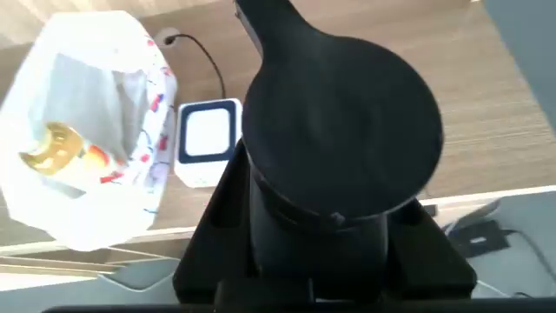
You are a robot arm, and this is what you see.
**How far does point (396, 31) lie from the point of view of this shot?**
49.2 cm

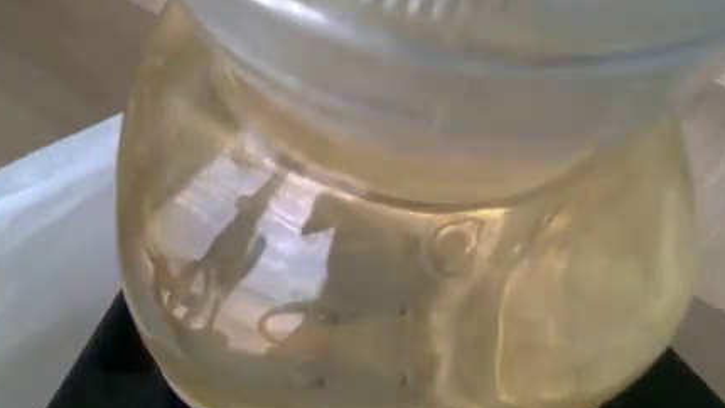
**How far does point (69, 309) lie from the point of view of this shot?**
33.3 cm

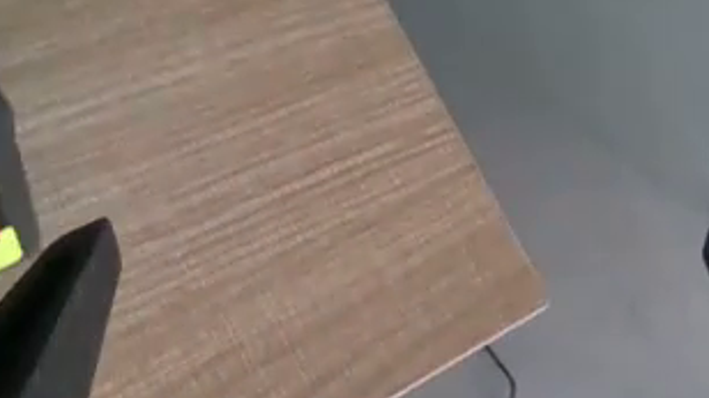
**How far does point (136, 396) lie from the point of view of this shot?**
20.2 cm

